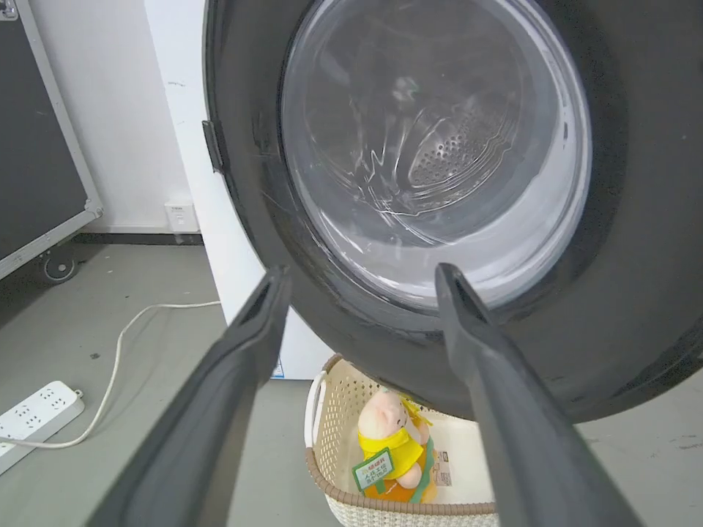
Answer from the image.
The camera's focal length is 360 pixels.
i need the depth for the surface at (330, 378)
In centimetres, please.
54.1 centimetres
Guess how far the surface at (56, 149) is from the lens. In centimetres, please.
96.0 centimetres
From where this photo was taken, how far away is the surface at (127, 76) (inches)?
37.1 inches
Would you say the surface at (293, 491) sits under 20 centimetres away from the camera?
no
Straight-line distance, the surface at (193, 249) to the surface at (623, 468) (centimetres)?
120.5 centimetres
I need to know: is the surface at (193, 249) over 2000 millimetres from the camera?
no
